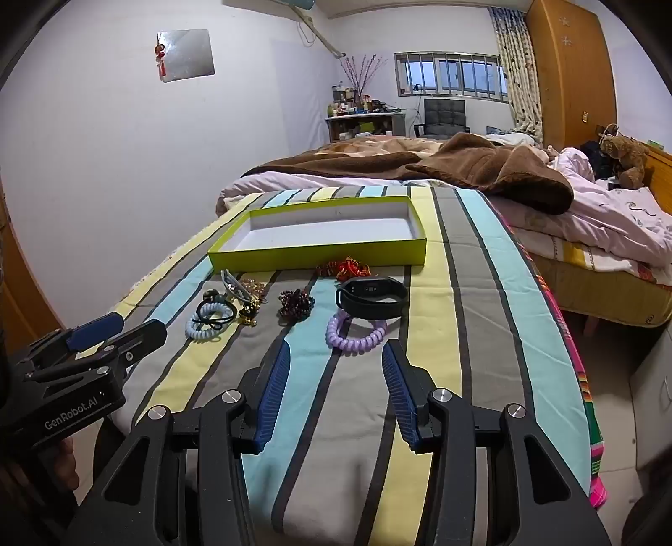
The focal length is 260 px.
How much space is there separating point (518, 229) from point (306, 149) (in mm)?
2062

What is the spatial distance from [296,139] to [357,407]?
228.1 centimetres

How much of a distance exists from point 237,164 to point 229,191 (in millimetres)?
865

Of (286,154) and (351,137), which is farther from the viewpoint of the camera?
(351,137)

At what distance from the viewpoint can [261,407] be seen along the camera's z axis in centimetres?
7.5

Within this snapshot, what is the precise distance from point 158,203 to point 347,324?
1.374 m

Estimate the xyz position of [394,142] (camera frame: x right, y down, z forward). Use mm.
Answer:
(325, -754, 1220)

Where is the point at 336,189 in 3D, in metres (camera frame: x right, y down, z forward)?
(0.005, -0.208, 0.552)

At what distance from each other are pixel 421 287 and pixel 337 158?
0.796 meters

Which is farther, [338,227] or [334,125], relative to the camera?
[334,125]

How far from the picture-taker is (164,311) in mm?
276

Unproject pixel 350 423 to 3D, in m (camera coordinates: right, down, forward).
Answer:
(0.011, 0.092, 0.150)

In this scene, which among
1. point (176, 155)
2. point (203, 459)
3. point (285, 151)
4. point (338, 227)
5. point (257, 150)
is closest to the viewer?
point (203, 459)

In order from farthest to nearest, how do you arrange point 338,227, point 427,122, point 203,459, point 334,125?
point 334,125, point 427,122, point 338,227, point 203,459

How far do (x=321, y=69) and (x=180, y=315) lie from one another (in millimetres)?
2825

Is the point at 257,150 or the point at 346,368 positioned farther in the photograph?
the point at 257,150

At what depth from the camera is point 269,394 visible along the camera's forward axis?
8.4cm

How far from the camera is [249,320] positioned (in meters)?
0.244

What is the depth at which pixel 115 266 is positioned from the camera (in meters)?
0.947

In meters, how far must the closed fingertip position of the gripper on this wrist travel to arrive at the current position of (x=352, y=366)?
0.067

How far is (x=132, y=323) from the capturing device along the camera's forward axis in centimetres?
26.5

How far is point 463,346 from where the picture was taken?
186 mm

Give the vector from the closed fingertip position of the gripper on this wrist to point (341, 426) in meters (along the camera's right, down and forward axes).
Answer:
(0.003, 0.057, 0.020)

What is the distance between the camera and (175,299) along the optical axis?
0.969 feet

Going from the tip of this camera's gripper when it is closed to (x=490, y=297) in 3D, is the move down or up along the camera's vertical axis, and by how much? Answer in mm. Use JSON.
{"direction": "up", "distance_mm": 22}

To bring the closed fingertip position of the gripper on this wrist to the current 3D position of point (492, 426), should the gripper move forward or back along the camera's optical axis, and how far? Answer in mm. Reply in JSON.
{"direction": "back", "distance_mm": 67}

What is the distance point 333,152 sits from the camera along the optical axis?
3.533 ft
